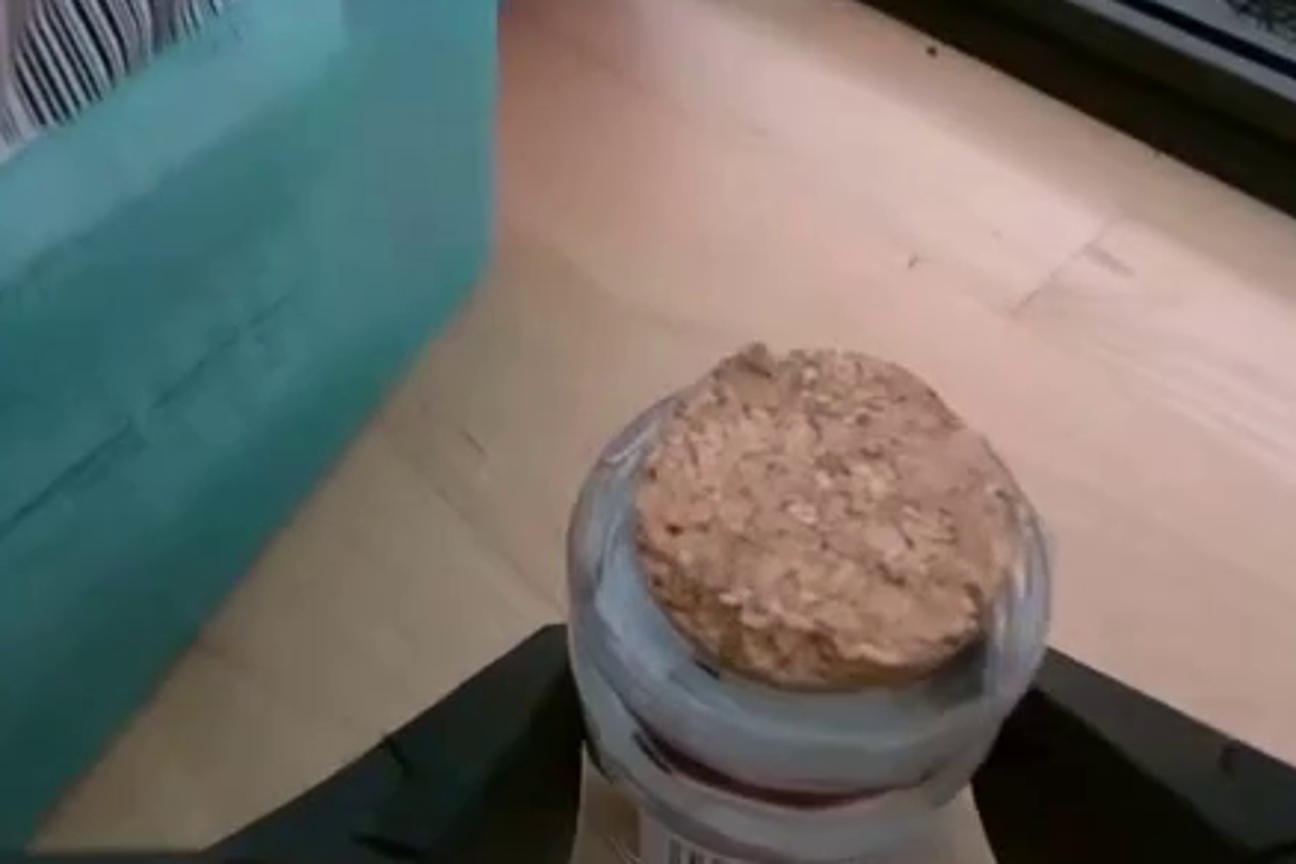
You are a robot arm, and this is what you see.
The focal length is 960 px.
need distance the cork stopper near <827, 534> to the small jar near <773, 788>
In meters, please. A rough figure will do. 0.02
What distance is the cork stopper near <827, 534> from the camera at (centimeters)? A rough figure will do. 7
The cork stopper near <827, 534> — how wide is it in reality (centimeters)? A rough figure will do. 3
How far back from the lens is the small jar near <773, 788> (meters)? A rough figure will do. 0.07
